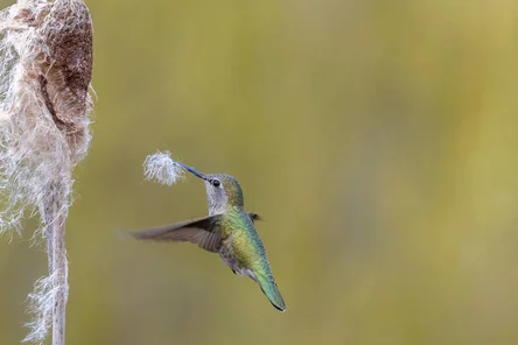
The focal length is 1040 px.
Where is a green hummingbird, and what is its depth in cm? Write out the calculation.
Position in the image: (224, 232)
Edges: (175, 163), (285, 307)
Size in pixels = √((285 - 175)² + (307 - 163)²) = 181 px
Real size ≈ 10.0 cm
Distance from the camera = focal length × real size / size in pixels = 1040 × 10.0 / 181 = 57.5 cm
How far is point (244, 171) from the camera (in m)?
0.763
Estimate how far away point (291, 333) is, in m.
0.762
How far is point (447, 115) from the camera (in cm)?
75.5
